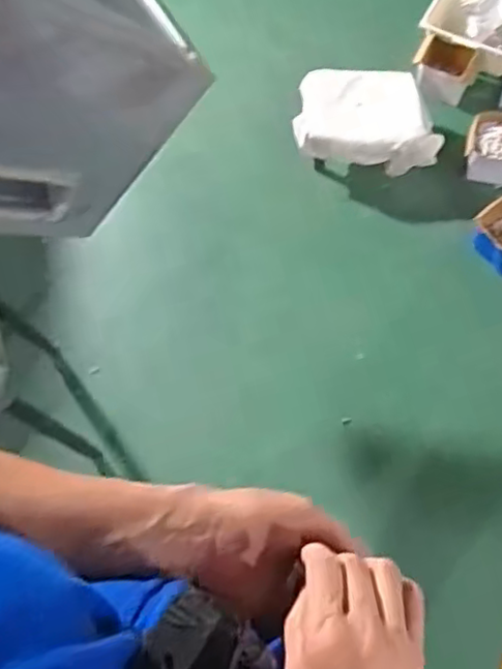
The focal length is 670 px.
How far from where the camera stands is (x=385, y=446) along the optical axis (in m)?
1.353

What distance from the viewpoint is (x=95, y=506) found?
457 millimetres

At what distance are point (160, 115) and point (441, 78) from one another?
43.84 inches

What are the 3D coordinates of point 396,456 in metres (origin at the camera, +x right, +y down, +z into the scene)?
(0.288, 0.225, 1.349)

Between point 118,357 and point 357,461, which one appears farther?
point 118,357

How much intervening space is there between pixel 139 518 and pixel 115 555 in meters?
0.022

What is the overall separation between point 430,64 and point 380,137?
14.86 inches

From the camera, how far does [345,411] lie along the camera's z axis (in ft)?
5.065

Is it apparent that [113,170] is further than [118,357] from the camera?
No

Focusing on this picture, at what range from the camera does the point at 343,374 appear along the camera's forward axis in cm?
155.5

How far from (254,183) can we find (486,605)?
100.7 cm

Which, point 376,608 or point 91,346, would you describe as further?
point 91,346

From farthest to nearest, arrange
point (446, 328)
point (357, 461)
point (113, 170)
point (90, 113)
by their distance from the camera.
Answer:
1. point (446, 328)
2. point (357, 461)
3. point (113, 170)
4. point (90, 113)

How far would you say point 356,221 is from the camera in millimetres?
1580

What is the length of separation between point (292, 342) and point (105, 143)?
0.848 meters

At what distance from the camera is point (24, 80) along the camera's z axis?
27.38 inches

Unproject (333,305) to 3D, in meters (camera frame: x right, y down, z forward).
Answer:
(0.197, -0.075, 1.588)

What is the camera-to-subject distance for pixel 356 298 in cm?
157.6

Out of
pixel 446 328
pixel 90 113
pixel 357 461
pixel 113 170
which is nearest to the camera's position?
pixel 90 113

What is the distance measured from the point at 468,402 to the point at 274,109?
0.826 m

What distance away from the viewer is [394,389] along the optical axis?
1525mm

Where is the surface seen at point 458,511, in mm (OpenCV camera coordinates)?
(398, 324, 1322)

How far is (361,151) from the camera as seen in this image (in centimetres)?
149.1
